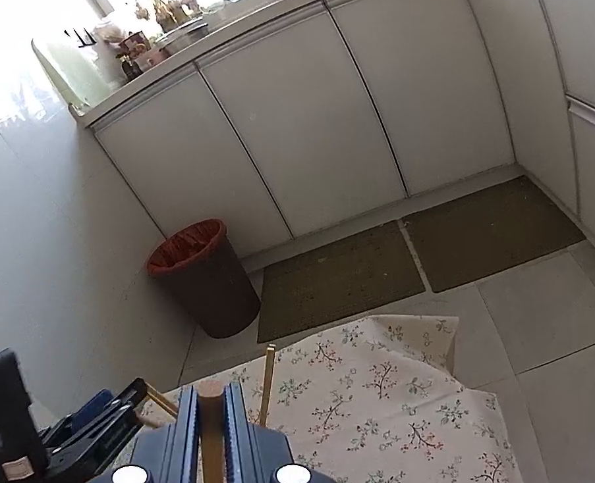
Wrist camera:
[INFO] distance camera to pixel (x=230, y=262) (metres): 1.16
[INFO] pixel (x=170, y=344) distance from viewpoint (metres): 1.15
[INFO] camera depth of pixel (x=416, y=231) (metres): 1.27
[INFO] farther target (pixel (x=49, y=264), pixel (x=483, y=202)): pixel (x=483, y=202)
